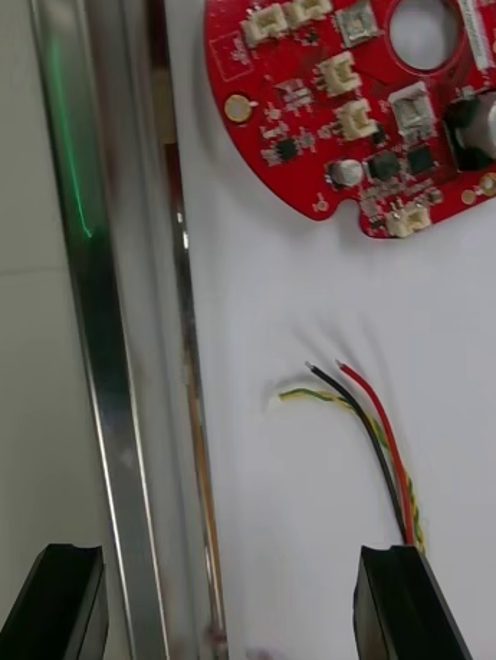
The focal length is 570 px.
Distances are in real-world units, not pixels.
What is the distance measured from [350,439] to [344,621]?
0.07 meters

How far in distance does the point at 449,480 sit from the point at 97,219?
0.441 feet

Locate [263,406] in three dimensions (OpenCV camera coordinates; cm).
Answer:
(0.5, 2.3, 17.3)

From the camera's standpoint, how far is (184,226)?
153mm

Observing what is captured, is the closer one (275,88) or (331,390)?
(275,88)

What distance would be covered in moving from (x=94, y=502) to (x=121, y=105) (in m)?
0.12

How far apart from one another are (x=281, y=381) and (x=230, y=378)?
0.01 metres

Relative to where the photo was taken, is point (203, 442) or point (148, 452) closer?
point (148, 452)

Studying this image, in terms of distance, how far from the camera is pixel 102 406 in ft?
0.46

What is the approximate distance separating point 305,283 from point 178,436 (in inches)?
2.24

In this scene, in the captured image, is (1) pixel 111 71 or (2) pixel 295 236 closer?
(1) pixel 111 71

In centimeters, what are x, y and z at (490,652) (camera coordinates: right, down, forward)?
(8.5, 11.2, 20.7)

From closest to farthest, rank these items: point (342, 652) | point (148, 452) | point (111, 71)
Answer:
point (111, 71) < point (148, 452) < point (342, 652)

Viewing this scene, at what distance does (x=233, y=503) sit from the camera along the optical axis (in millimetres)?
185

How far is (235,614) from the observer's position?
0.20 meters

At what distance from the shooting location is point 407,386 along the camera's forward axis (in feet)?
0.57

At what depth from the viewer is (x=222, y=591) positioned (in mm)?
196

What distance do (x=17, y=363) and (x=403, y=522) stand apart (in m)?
0.13

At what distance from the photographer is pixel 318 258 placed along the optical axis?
0.519 feet

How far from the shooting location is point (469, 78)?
5.39 inches

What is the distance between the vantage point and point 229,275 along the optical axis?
15.9 centimetres

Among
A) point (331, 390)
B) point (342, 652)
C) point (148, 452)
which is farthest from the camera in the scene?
point (342, 652)

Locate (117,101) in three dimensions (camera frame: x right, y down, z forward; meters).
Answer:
(-0.030, -0.053, 0.126)
